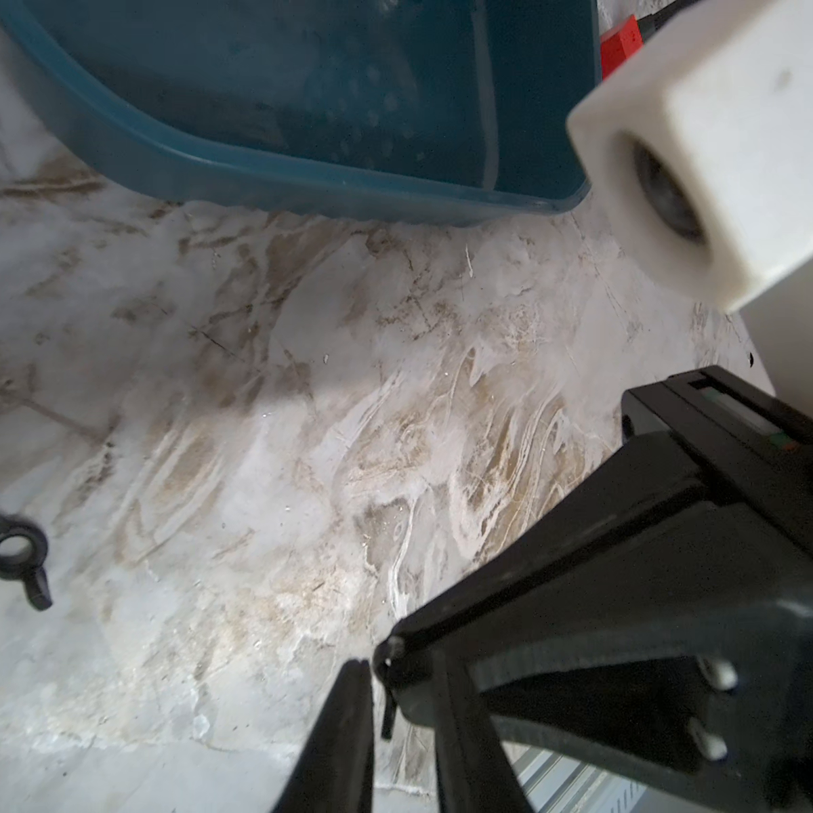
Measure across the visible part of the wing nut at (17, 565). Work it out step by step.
Real span ≈ 2.9 cm
Edges: (2, 512), (29, 604)
Span in pixels = √((29 - 2)² + (604 - 512)²) = 96 px
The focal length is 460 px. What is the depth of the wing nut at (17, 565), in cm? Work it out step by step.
Distance from the camera = focal length · real span / span in pixels = 460 · 2.9 / 96 = 13.9 cm
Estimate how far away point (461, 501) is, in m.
0.26
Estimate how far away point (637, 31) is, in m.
0.31
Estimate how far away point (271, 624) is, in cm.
19.7
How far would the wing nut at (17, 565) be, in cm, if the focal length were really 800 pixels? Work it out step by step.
Distance from the camera = focal length · real span / span in pixels = 800 · 2.9 / 96 = 24.2 cm
